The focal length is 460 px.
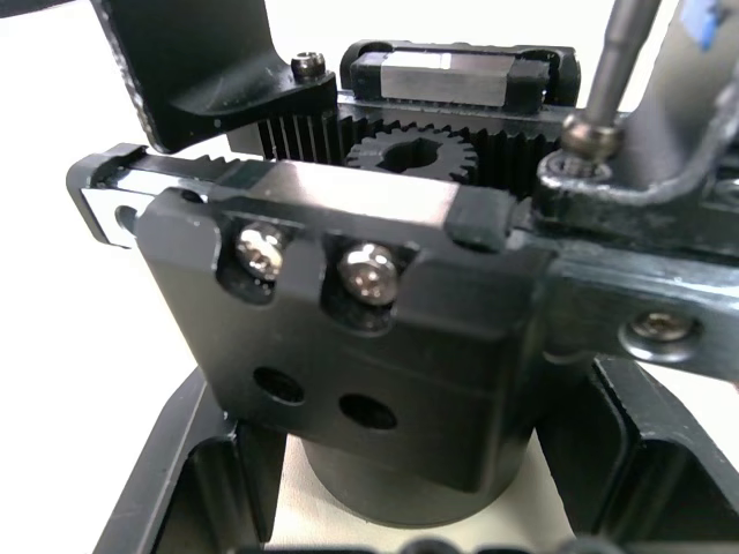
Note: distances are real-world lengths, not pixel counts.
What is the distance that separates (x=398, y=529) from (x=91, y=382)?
0.077m

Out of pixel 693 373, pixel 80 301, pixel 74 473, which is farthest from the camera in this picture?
pixel 80 301

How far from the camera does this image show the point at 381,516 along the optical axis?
0.076 metres

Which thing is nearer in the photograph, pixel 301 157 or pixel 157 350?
pixel 301 157

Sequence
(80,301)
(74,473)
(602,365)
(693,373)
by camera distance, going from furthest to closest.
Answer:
1. (80,301)
2. (74,473)
3. (602,365)
4. (693,373)

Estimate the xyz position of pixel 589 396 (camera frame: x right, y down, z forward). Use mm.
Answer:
(31, 17, 64)

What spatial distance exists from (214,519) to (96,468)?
1.77 inches

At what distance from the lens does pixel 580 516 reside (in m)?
0.067

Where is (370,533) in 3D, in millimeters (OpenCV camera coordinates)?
(0, 47, 81)

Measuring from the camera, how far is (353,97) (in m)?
0.071

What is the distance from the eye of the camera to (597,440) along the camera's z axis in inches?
2.46

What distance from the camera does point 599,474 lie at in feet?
0.203

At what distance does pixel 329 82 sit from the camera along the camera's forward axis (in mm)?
65

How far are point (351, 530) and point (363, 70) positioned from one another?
0.078m

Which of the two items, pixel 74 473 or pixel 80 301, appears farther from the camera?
pixel 80 301

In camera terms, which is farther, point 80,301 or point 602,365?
point 80,301

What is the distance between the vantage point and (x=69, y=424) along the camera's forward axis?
0.320 ft

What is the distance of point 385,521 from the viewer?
3.01 inches

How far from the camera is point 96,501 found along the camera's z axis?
8.5cm

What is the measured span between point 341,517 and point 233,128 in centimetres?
6.9

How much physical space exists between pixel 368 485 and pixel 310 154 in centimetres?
5.2

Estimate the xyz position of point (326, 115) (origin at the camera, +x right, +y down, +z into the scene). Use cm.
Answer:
(-0.6, -2.3, 6.6)

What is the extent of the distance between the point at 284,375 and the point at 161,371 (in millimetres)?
69
